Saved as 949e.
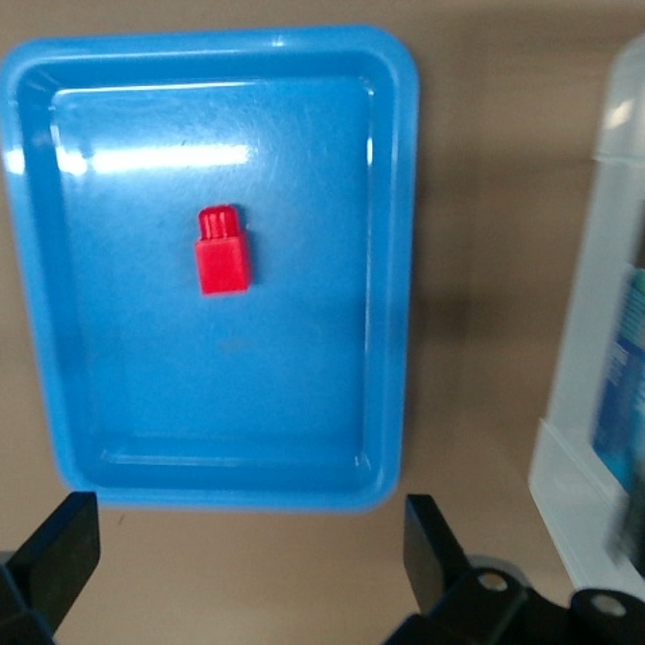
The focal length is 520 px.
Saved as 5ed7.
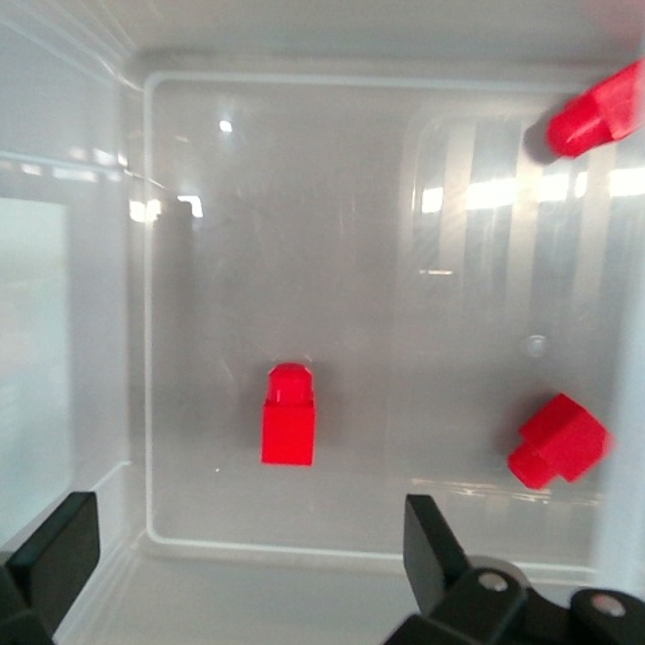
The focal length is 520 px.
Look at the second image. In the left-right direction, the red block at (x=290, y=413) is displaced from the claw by 1.4 cm to the right.
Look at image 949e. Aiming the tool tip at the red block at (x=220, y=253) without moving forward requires 2.9 cm to the left and 9.5 cm up.
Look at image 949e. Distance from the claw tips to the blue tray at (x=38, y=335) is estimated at 26.7 cm.
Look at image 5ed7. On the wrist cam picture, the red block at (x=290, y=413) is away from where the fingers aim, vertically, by 0.3 cm up.
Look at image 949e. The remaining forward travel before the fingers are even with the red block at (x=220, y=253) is 17.3 cm.
